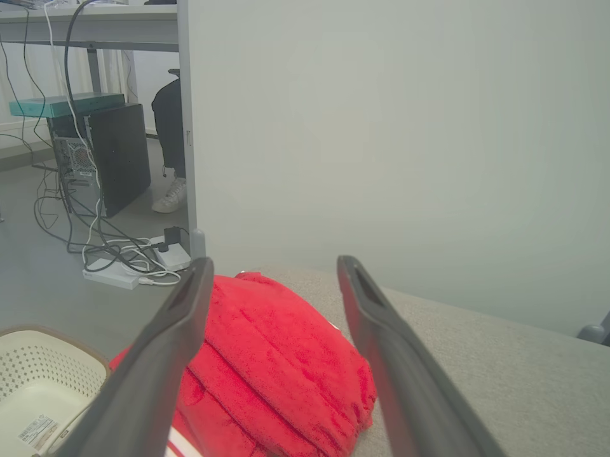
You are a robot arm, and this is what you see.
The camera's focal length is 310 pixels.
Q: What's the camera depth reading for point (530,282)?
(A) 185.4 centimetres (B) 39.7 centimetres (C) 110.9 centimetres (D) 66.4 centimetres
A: (D)
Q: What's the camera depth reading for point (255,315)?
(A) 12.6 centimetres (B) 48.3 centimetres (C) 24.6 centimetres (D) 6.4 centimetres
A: (C)
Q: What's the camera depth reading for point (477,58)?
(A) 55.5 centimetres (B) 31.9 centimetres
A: (A)
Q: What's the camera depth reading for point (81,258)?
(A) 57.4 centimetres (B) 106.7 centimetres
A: (B)
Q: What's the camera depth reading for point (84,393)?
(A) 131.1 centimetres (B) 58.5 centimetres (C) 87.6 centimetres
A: (B)
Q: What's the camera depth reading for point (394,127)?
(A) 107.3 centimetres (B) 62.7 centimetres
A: (B)
